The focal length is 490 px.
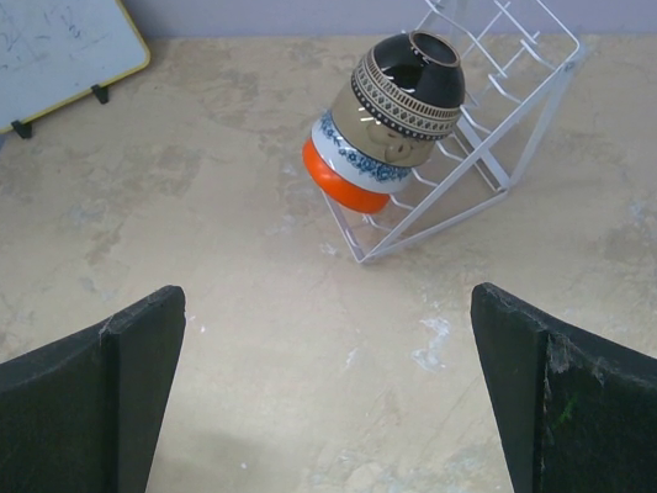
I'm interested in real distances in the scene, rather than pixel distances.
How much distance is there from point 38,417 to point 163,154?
2.259 feet

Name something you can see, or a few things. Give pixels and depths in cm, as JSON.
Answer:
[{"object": "black bowl", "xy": [420, 57], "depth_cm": 41.7}, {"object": "blue-patterned bowl", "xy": [361, 167], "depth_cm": 46.4}, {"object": "orange bowl", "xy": [343, 181], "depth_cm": 47.9}]

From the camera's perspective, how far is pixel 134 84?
79.4 centimetres

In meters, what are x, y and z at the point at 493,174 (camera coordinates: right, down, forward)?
(0.196, -0.086, 0.573)

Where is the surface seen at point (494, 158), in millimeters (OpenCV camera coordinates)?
(202, -107, 585)

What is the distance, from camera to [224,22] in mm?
767

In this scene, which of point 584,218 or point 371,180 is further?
point 584,218

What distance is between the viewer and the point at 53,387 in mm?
85

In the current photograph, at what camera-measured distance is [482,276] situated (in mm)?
537

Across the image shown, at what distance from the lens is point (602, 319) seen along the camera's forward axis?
0.490 metres

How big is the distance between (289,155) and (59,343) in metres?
0.578

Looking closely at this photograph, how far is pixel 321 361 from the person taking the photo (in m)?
0.543

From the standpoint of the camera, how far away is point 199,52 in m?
0.787

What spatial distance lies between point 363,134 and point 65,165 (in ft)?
1.794

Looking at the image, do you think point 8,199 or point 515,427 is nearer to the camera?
point 515,427

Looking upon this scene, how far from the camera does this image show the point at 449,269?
0.549 meters

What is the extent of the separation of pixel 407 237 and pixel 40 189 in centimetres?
58.2

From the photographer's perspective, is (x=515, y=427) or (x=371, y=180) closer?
(x=515, y=427)
